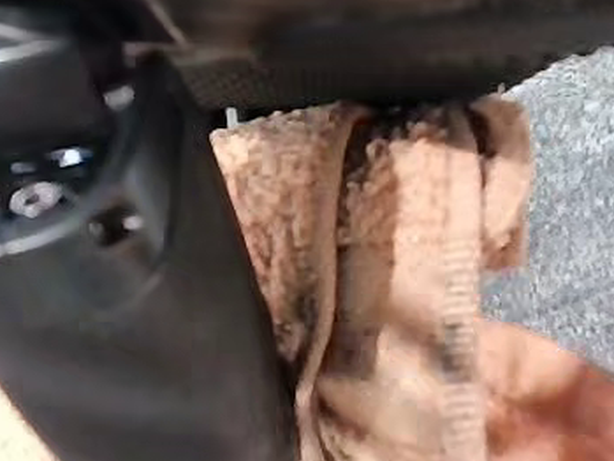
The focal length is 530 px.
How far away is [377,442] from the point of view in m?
0.07

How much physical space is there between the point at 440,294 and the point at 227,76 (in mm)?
40

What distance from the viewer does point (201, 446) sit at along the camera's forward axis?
7.1cm

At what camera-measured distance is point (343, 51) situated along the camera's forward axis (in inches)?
2.57

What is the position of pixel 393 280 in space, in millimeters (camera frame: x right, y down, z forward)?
(12, 7, 72)

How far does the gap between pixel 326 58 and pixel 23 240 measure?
0.132ft

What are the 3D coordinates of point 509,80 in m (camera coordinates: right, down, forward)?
(0.026, -0.019, 0.069)

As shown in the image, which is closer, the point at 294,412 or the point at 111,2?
the point at 111,2

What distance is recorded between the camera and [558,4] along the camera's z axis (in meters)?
0.06

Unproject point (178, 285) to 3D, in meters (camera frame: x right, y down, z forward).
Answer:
(-0.015, 0.006, 0.060)

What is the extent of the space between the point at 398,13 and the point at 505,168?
0.03 m

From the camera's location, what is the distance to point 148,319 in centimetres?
6.0

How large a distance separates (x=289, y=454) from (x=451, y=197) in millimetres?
45

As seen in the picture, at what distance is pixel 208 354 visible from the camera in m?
0.07

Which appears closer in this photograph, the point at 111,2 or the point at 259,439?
the point at 111,2

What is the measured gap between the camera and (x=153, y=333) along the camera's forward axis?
6.1cm

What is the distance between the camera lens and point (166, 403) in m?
0.07

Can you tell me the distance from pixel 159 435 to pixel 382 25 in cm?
5.8

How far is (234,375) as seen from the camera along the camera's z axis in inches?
2.73
